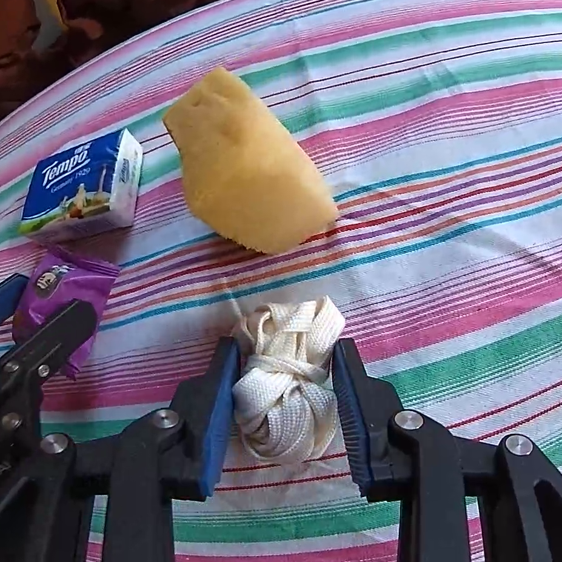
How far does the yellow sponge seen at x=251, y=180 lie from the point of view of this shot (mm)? I'd say 106 mm.
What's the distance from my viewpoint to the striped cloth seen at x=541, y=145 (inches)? I'd estimate 5.7 in.
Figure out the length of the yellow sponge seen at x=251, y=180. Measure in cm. Maybe 7.3 cm.
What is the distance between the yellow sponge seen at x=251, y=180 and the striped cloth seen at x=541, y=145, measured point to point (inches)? 5.6 in
